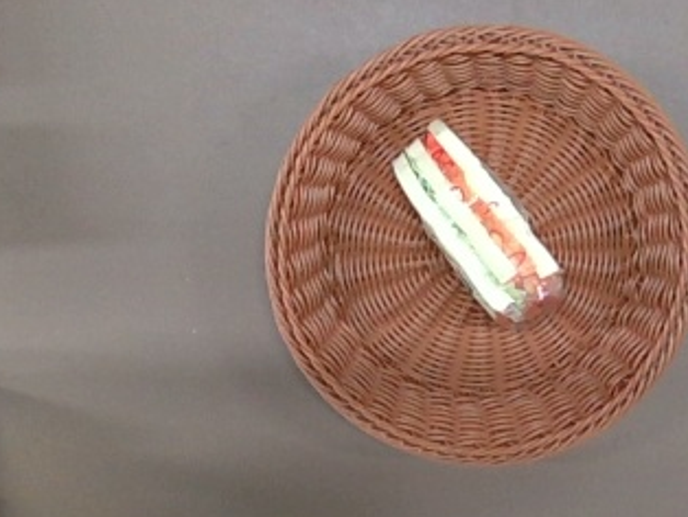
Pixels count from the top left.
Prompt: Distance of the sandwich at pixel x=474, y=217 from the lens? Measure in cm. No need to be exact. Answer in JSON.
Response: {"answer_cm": 52}

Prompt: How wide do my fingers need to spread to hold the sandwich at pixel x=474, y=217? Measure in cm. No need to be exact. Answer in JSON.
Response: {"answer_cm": 5}

